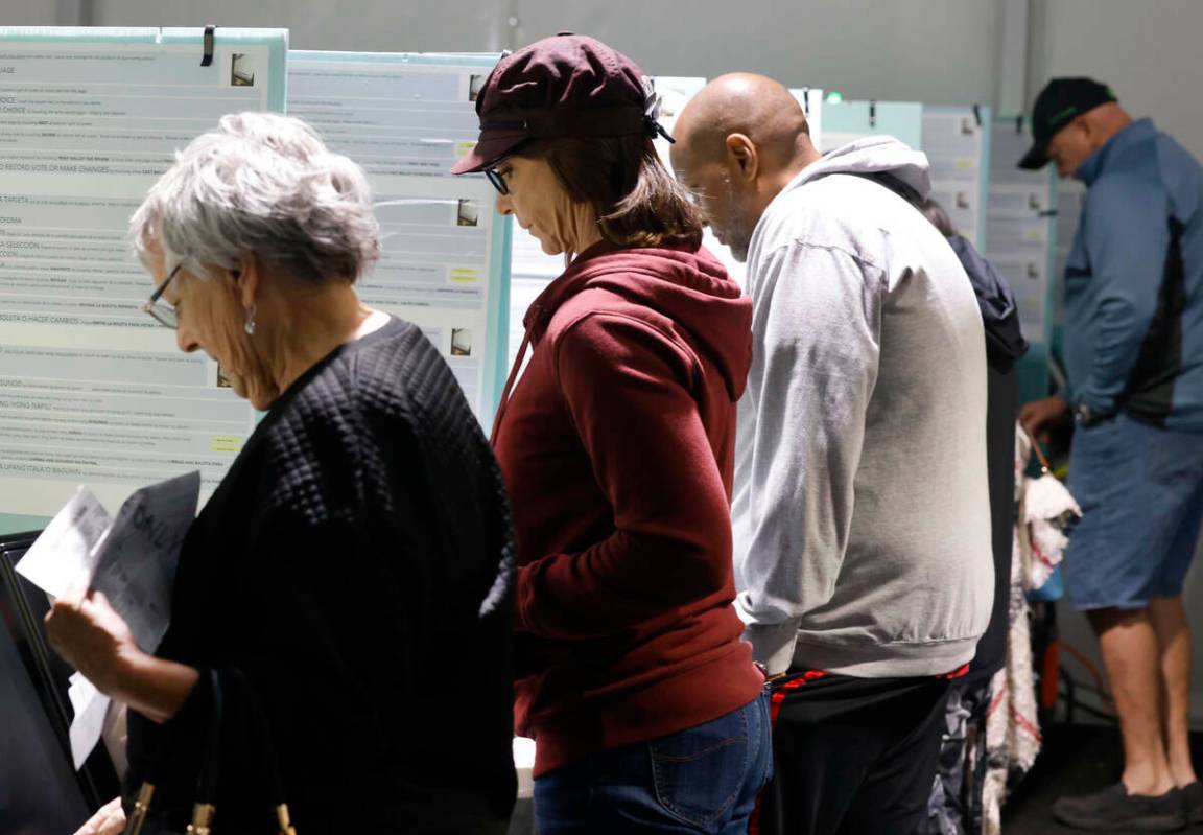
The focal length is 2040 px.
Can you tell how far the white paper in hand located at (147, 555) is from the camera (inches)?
85.2 inches
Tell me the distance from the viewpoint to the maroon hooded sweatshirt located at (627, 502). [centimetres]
237.5 centimetres
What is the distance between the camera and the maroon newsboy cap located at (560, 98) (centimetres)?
253.9 centimetres
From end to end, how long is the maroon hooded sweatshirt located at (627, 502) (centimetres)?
59.6 centimetres
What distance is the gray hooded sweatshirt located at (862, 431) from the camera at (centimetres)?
278.7 centimetres
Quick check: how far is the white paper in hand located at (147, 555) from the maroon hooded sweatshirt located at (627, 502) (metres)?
0.555 metres
